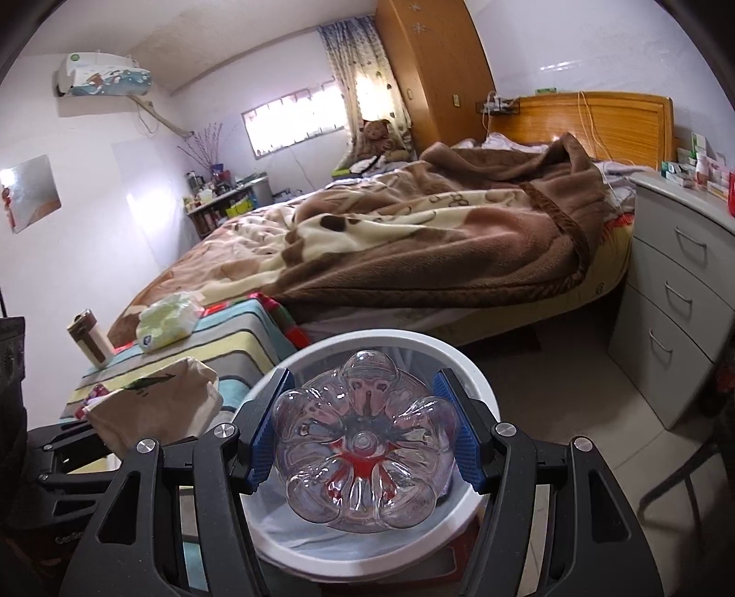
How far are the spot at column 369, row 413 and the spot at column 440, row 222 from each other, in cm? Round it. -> Approximately 66 cm.
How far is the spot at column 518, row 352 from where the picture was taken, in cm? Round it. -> Approximately 81 cm.
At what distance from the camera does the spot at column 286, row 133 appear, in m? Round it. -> Approximately 2.27 m.
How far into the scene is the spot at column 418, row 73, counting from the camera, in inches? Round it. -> Approximately 55 in.
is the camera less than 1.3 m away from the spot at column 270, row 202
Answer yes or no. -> No.
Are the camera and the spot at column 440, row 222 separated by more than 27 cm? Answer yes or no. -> Yes.
